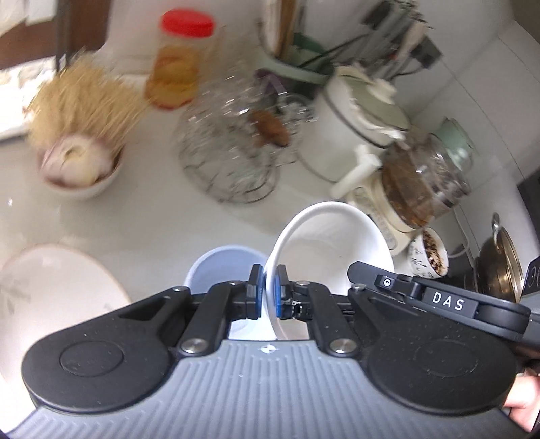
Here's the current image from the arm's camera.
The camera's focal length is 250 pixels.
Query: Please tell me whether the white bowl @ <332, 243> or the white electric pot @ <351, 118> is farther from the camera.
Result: The white electric pot.
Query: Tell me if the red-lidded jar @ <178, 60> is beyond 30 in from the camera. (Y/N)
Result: N.
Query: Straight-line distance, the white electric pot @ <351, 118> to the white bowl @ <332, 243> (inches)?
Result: 10.9 in.
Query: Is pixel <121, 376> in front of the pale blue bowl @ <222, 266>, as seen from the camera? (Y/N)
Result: Y.
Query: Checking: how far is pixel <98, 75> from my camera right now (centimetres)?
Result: 22.5 cm.
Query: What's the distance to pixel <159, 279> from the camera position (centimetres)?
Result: 27.6 cm.
